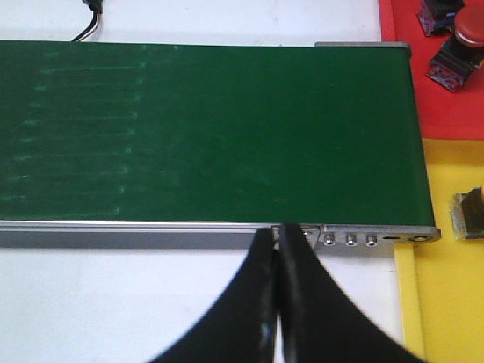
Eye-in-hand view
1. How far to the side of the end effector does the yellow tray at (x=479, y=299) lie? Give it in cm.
right by 14.8
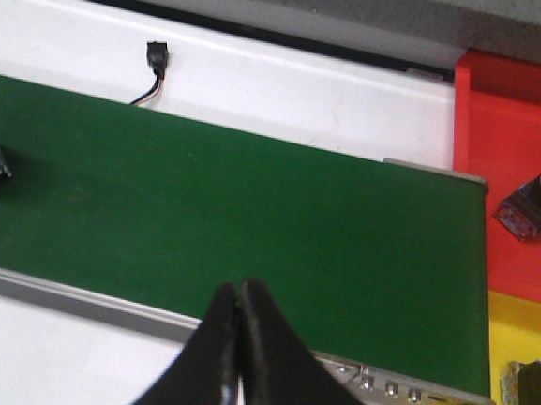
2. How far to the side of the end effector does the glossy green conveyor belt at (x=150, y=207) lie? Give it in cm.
left by 6.5
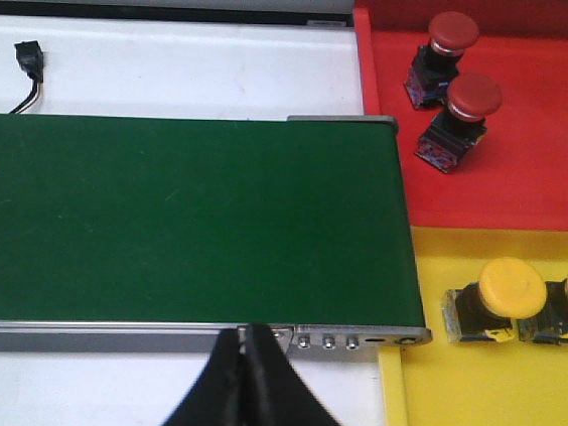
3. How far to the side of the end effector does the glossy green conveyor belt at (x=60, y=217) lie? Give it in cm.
left by 11.9
